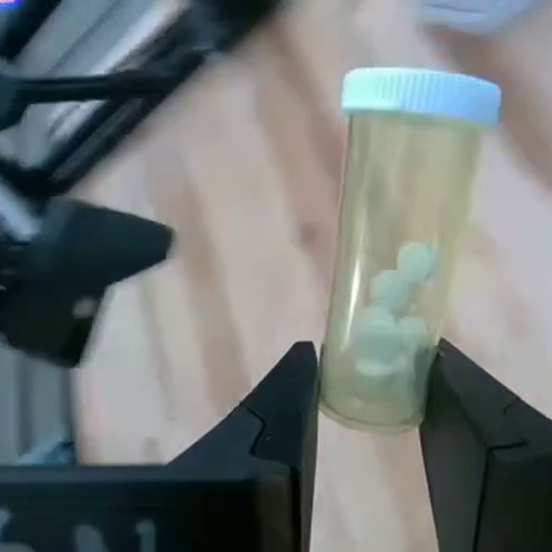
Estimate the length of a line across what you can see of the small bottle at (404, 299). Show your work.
True size ≈ 6.2 cm
Edge pixels: (394, 430), (423, 70)
Size in pixels = √((423 − 394)² + (430 − 70)²) = 361 px
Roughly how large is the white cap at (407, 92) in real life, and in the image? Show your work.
True size ≈ 2.6 cm
Edge pixels: (344, 86), (500, 101)
Size in pixels = √((500 − 344)² + (101 − 86)²) = 157 px
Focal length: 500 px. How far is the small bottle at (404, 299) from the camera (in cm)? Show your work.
Depth = focal length × true size ÷ size in pixels = 500 × 6.2 ÷ 361 = 8.6 cm
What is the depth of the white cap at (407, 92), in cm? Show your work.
Depth = focal length × true size ÷ size in pixels = 500 × 2.6 ÷ 157 = 8.3 cm
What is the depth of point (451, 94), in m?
0.079
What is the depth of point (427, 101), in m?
0.079
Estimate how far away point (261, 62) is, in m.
0.553
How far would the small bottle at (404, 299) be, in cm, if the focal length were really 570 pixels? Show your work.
Depth = focal length × true size ÷ size in pixels = 570 × 6.2 ÷ 361 = 9.8 cm
